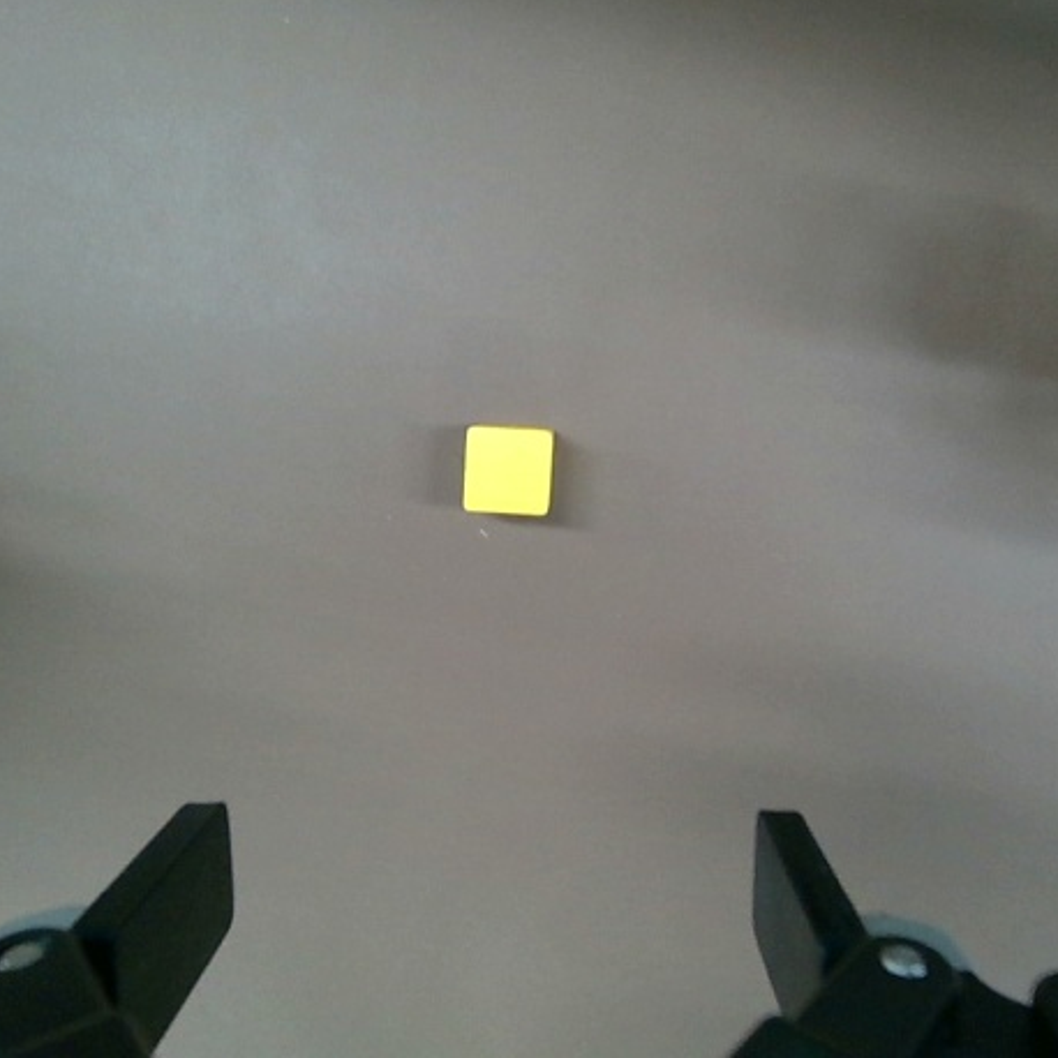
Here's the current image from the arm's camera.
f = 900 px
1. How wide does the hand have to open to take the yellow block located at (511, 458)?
About 4.9cm across.
